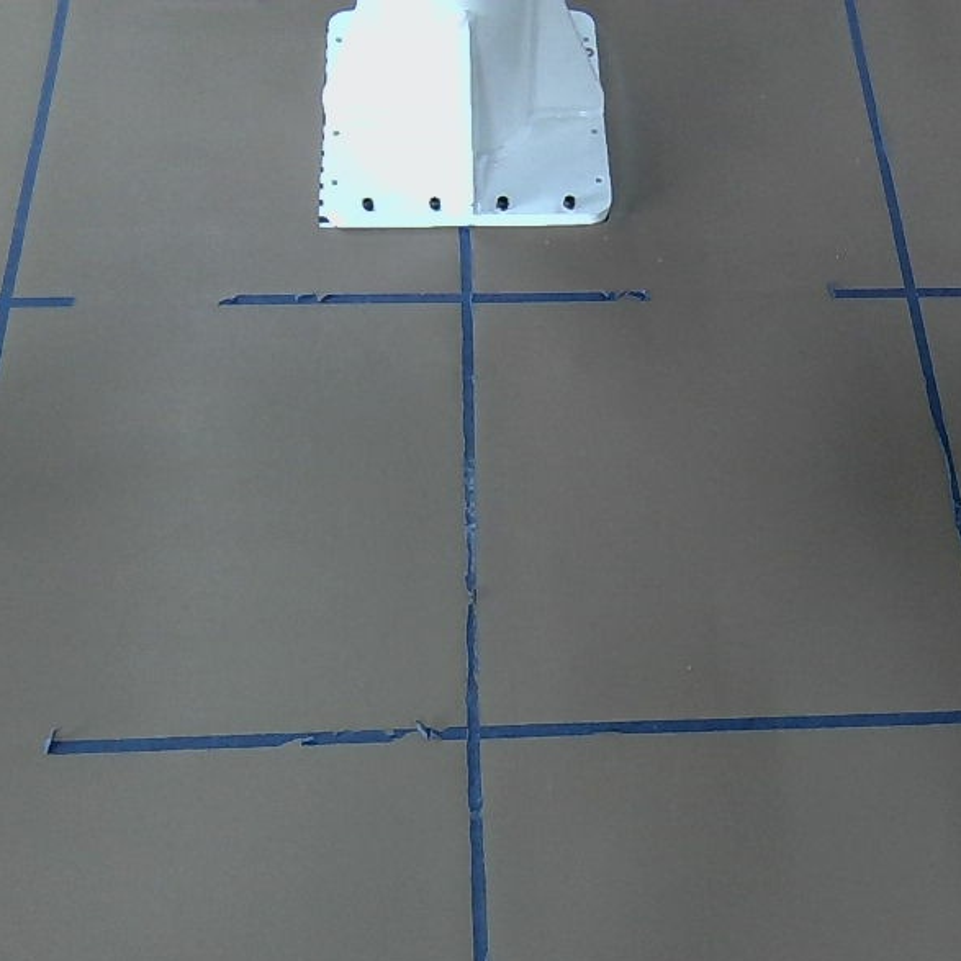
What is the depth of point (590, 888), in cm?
79.0
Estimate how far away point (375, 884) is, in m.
0.785
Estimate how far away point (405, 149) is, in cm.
104.4
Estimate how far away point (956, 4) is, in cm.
118.2
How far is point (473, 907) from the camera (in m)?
0.782
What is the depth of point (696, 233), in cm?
103.6
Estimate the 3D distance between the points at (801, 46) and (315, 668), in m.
0.798
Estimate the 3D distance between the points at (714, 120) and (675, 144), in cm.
5.4
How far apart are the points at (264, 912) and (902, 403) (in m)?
0.659
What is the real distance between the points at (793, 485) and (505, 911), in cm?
41.5
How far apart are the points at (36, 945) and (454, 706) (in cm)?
32.4
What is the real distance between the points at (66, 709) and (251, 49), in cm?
68.3
